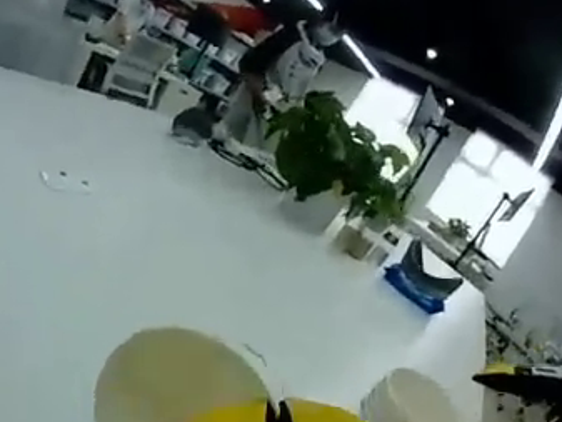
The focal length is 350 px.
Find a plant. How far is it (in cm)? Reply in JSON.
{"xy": [324, 154], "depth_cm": 77.2}
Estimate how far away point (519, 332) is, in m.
3.57
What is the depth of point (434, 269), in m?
1.42
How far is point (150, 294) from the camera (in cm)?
32.1
